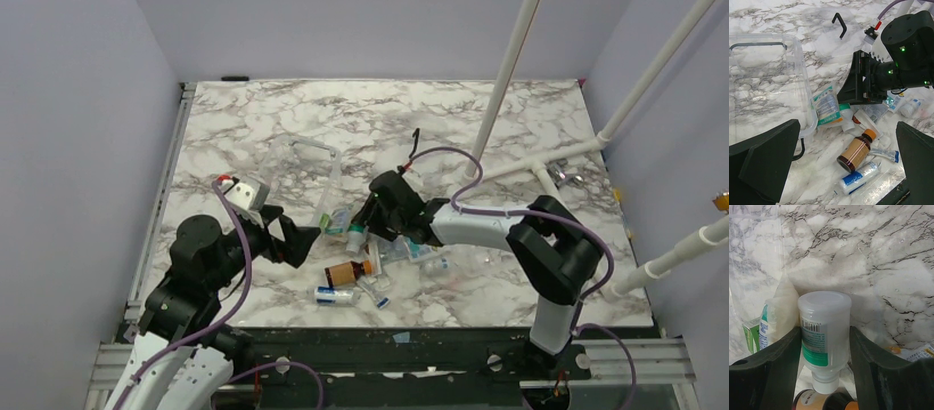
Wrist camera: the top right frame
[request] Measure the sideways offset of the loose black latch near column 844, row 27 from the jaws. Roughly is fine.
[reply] About 0.02 m left, I think.
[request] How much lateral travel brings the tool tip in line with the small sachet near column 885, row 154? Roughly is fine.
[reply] My estimate is 0.08 m right.
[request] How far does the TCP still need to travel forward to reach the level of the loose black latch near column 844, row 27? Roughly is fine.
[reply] 0.41 m forward.
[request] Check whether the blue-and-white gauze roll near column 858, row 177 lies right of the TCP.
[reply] yes
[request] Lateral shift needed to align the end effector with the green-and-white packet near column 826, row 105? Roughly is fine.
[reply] Best guess: 0.05 m left.
